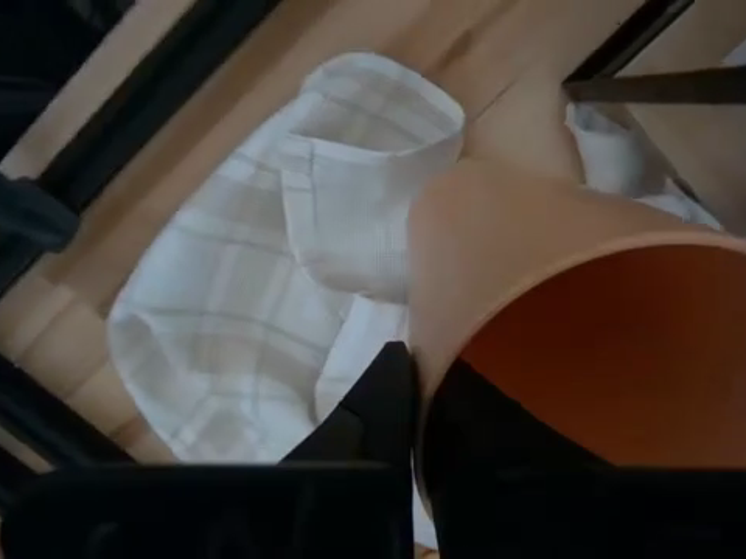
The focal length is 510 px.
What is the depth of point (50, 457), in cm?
28.0
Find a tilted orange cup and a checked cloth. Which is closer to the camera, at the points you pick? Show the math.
Tilted orange cup: pixel (620, 342), depth: about 14.1 cm
Checked cloth: pixel (278, 280), depth: about 23.9 cm
Depths: 14.1 < 23.9
Answer: tilted orange cup
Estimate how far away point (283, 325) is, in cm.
24.8
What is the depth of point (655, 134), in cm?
19.1
